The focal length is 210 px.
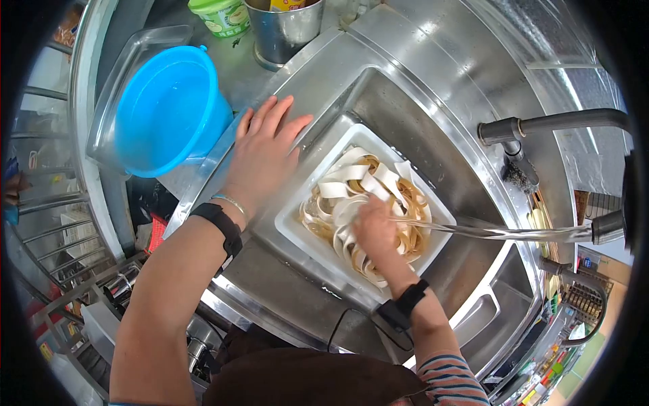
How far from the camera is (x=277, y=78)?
287mm

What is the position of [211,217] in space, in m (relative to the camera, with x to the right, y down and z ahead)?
(-0.121, 0.016, 0.207)

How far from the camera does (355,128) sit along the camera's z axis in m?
0.466

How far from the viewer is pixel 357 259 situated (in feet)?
1.747

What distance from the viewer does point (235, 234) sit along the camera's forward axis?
0.756ft

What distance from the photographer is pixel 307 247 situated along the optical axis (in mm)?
498

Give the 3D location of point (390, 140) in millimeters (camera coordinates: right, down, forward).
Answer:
(204, -182, 572)

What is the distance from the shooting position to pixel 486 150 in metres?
0.307

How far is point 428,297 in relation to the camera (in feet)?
1.050

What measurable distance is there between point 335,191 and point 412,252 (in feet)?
0.963

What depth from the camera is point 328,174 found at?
1.756 ft

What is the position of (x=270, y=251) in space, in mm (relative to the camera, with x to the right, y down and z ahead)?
(-142, 136, 557)

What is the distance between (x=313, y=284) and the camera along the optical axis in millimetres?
570

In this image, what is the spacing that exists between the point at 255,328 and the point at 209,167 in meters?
0.292

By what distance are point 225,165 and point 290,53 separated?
9.03 inches
